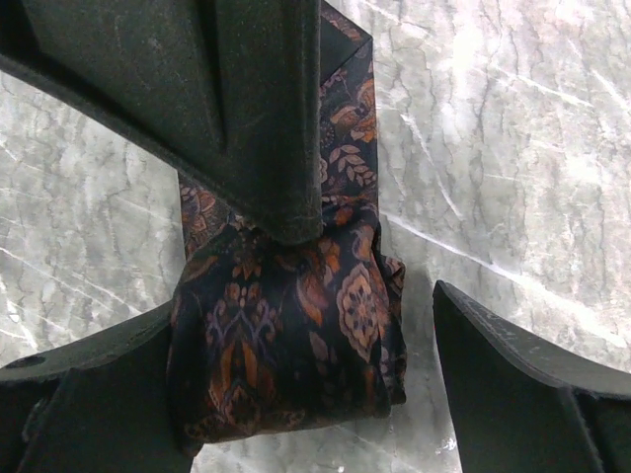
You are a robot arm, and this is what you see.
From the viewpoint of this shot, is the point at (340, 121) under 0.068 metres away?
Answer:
No.
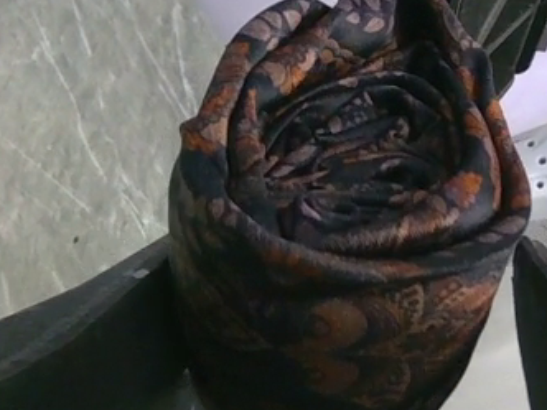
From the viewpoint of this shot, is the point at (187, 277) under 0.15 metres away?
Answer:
Yes.
